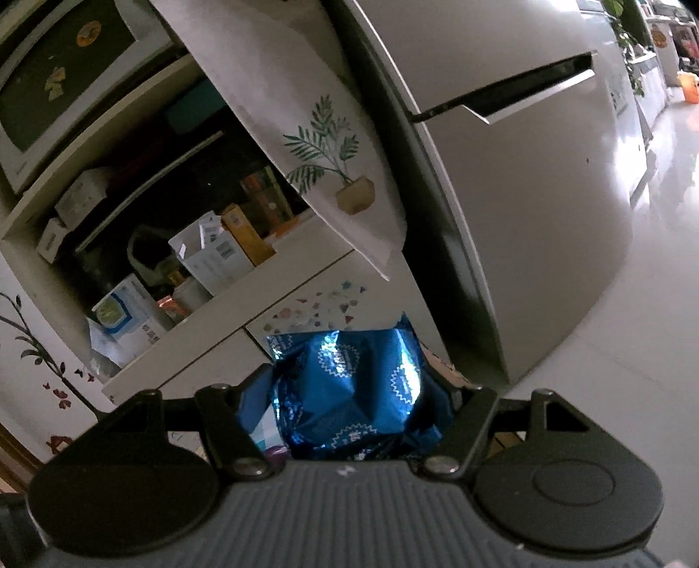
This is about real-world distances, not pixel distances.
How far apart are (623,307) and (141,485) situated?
85.9cm

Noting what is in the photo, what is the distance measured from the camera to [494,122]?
366 mm

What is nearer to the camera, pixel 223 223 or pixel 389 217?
pixel 223 223

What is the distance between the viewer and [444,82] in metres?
0.329

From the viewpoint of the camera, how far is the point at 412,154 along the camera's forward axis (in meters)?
0.447

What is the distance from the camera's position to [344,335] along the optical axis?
0.438ft

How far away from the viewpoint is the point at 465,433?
6.7 cm

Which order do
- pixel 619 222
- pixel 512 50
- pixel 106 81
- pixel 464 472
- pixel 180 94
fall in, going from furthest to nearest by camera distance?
1. pixel 619 222
2. pixel 180 94
3. pixel 512 50
4. pixel 106 81
5. pixel 464 472

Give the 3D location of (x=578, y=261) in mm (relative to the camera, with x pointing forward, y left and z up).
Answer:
(529, -467, 65)

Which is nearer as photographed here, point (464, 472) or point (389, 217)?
point (464, 472)

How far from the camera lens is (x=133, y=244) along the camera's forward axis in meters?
0.457

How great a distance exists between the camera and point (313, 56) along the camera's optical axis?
332 millimetres

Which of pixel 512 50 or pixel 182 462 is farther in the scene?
pixel 512 50

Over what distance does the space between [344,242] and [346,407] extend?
14.40 inches

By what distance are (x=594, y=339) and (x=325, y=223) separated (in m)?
0.613

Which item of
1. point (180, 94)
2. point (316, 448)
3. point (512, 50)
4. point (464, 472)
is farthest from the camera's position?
point (180, 94)

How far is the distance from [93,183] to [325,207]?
14.99 inches

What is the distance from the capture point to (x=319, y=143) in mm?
380

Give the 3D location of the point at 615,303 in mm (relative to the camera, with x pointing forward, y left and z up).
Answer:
(576, -641, -22)

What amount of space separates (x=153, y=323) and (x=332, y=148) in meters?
0.358

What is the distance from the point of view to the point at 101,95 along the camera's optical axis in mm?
290

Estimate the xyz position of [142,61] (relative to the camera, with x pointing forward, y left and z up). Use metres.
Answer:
(0.289, 0.275, 0.314)

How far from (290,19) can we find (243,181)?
0.254 meters
